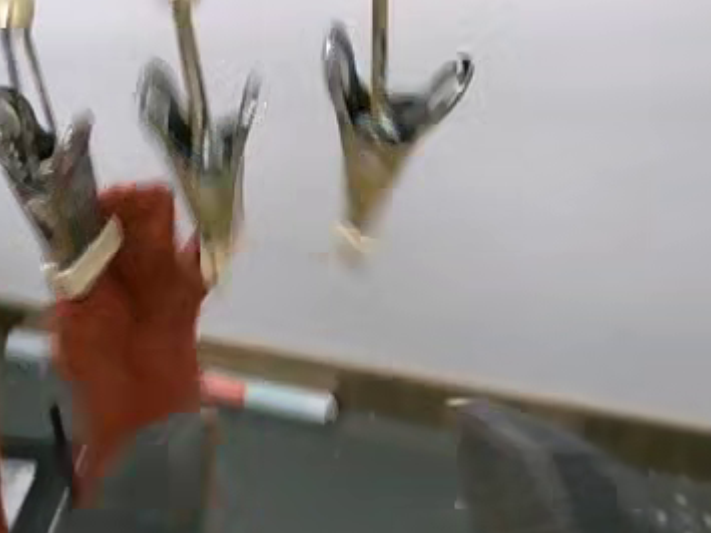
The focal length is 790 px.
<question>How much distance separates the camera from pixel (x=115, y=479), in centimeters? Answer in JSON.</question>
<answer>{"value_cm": 7.6}</answer>
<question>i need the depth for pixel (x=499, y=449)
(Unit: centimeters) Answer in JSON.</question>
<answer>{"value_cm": 8.8}</answer>
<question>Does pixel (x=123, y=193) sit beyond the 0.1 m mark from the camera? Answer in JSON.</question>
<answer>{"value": true}</answer>
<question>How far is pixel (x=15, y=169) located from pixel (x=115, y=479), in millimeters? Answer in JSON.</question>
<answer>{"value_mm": 168}</answer>
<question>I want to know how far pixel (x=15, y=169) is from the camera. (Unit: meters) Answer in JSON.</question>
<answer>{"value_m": 0.219}</answer>
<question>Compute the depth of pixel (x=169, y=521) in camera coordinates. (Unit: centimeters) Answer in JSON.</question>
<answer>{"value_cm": 7.1}</answer>
